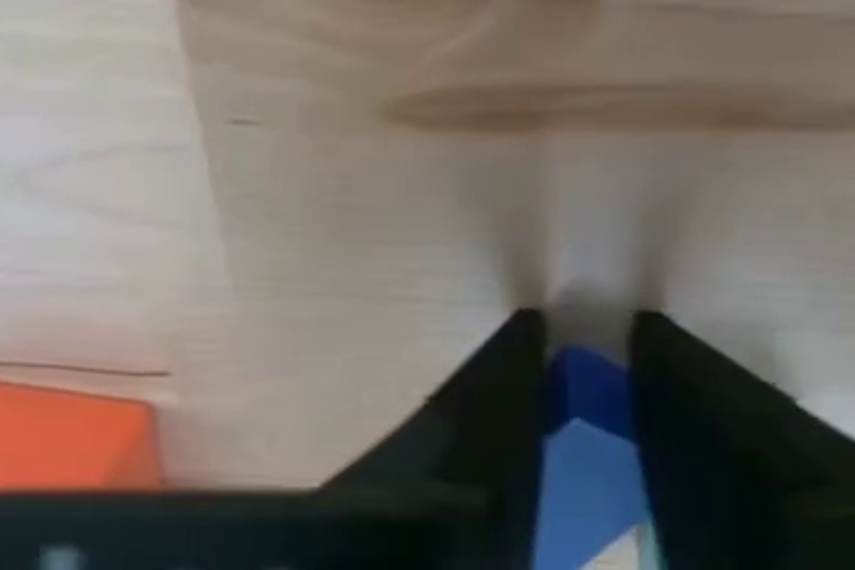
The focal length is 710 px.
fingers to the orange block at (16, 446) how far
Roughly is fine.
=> Roughly 90 mm.
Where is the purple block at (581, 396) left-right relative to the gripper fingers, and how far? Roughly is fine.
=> Left by 3 mm.
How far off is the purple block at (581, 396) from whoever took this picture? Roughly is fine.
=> Roughly 97 mm.
